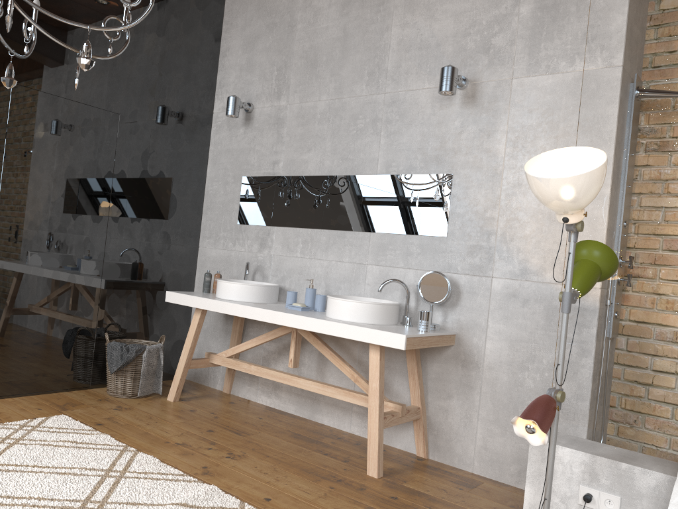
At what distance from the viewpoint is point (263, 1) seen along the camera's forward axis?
4.64 metres

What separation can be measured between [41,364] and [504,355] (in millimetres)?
3003

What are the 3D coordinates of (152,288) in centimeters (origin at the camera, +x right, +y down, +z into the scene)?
(-146, 27, 459)

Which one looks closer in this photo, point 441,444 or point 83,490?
point 83,490

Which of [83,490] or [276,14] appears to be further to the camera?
[276,14]

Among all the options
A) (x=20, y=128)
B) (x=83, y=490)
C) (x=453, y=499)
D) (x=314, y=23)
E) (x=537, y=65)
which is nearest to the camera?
(x=83, y=490)

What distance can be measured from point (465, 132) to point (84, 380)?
312 cm

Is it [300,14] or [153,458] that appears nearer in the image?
[153,458]

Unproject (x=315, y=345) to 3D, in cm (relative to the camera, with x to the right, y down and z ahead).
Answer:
(-15, 57, 371)

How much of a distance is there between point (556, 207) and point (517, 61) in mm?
1667

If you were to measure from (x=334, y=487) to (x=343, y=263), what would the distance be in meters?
1.53

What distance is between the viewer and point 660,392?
220 centimetres

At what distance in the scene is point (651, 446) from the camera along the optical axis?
2209 mm

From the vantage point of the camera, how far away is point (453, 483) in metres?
3.10

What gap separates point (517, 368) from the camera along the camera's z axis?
10.4ft

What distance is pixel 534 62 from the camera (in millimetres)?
3253

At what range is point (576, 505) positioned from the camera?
7.09 feet

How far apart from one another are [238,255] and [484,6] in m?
2.48

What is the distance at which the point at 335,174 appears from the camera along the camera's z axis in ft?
13.3

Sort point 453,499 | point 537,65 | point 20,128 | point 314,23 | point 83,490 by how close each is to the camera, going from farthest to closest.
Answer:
point 314,23, point 20,128, point 537,65, point 453,499, point 83,490

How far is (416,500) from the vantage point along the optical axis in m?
2.82

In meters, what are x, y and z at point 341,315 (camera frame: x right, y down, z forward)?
(0.01, 0.35, 3.35)

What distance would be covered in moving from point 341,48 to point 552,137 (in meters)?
1.69
